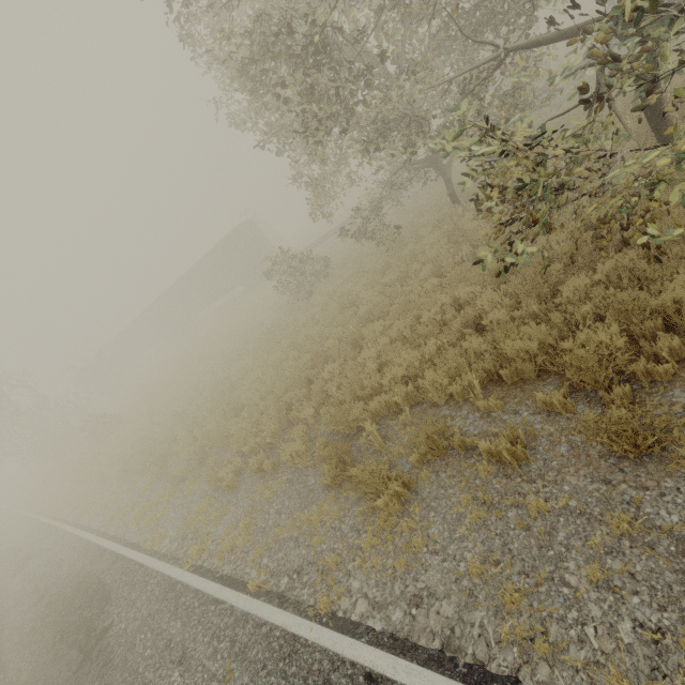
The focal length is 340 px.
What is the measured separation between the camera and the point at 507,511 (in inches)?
154

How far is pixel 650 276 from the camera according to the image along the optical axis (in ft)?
15.2

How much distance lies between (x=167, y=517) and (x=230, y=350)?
9.25 m

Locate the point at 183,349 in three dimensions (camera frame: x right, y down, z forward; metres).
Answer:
(-14.16, 0.62, 30.52)

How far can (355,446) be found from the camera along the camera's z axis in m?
6.45

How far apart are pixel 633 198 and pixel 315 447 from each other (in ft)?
21.0

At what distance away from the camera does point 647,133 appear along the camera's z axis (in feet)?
27.0

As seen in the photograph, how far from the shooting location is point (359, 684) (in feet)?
11.1

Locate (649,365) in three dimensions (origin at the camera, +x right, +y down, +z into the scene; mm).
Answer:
(3566, 268, 3982)

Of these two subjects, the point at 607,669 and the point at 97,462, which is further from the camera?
the point at 97,462

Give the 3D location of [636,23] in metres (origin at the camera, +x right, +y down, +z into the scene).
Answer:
(2.79, -3.03, 3.25)

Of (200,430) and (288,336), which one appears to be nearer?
(200,430)

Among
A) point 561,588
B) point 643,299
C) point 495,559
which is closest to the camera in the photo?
point 561,588

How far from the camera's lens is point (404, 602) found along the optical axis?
386 cm

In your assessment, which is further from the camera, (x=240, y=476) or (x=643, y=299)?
(x=240, y=476)

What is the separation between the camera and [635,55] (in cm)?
418

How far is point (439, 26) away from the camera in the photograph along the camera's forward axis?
568 centimetres

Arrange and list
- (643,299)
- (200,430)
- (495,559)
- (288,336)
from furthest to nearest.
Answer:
1. (288,336)
2. (200,430)
3. (643,299)
4. (495,559)

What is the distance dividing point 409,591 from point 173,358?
32.5 m

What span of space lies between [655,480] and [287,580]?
15.6 ft

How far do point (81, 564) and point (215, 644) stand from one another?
775 cm

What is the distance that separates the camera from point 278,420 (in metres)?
8.84
